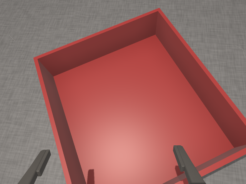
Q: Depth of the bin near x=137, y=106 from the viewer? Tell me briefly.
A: Estimated at 11.2in.
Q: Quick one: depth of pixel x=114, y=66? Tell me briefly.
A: Depth: 12.5in.
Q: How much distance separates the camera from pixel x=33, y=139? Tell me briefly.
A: Close to 11.0in.
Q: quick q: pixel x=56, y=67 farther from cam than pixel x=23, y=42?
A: no
